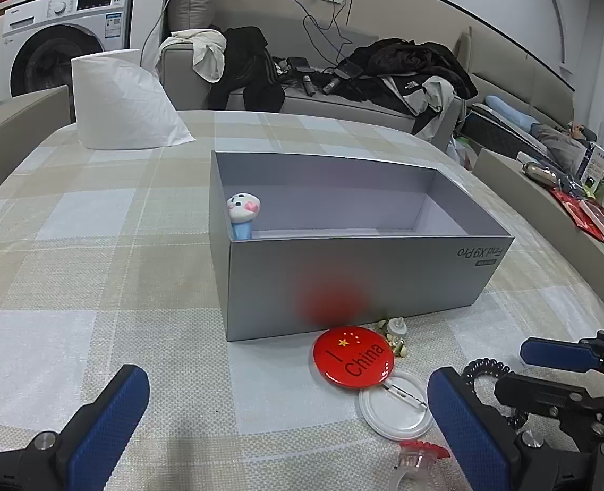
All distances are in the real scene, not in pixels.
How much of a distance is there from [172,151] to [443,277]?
0.308m

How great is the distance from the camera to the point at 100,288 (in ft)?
0.544

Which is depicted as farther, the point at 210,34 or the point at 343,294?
the point at 210,34

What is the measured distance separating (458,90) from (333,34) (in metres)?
0.715

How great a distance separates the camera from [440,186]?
0.811 feet

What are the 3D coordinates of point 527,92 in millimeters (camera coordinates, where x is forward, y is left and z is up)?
(1997, -1842, 1305)

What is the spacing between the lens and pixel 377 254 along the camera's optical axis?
149 millimetres

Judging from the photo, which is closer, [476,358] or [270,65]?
[476,358]

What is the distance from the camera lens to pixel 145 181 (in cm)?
27.7

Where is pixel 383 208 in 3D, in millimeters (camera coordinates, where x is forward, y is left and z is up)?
(258, -66, 31)

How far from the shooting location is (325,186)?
9.05 inches

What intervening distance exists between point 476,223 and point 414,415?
14.4 centimetres

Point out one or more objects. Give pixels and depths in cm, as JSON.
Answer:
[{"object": "grey box", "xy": [360, 282], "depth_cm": 15.9}, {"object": "sofa", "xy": [339, 103], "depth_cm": 122.1}]

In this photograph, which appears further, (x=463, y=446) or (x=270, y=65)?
(x=270, y=65)

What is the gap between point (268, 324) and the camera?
158 millimetres

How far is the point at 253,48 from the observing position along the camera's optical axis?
1203mm

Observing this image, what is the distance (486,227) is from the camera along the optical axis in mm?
204

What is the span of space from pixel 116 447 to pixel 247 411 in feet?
0.227
